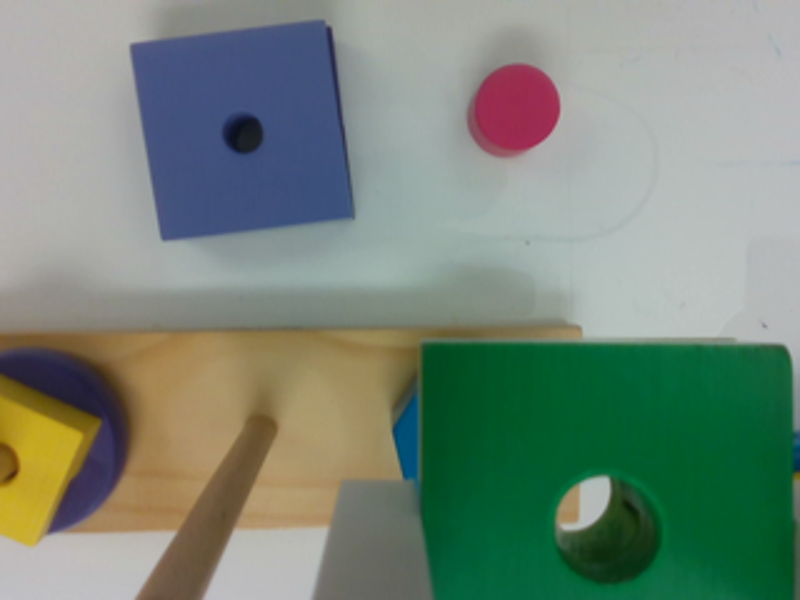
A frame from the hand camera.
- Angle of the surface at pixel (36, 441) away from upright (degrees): 86
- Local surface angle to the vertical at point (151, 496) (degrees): 89
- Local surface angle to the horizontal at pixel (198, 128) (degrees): 1
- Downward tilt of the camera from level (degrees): 85
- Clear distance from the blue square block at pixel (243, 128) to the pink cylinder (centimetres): 5.2
